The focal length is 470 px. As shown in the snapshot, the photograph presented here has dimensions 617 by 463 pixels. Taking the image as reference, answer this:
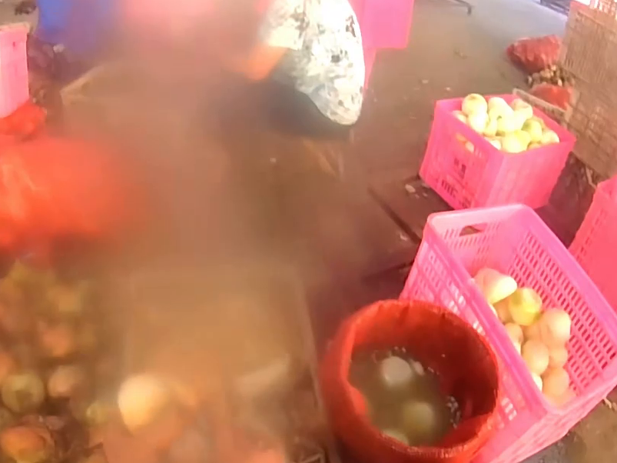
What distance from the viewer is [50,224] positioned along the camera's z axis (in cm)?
116.5

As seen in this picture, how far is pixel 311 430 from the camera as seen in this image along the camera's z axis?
74.1 centimetres

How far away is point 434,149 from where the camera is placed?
1548mm

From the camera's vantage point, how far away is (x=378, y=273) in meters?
1.475

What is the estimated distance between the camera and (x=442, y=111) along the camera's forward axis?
1469 mm

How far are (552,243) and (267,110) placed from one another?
36.02 inches

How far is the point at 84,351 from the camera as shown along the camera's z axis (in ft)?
2.856

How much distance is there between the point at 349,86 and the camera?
137.9cm

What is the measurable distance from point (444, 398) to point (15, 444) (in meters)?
0.788

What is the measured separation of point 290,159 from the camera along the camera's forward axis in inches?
61.92

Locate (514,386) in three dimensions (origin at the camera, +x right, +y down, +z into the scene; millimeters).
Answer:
(391, 272, 770)

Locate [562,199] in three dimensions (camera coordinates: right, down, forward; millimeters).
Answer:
(1064, -109, 1735)

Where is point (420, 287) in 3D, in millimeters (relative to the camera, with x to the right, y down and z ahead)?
(259, 125, 1046)

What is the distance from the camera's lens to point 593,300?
92.4cm
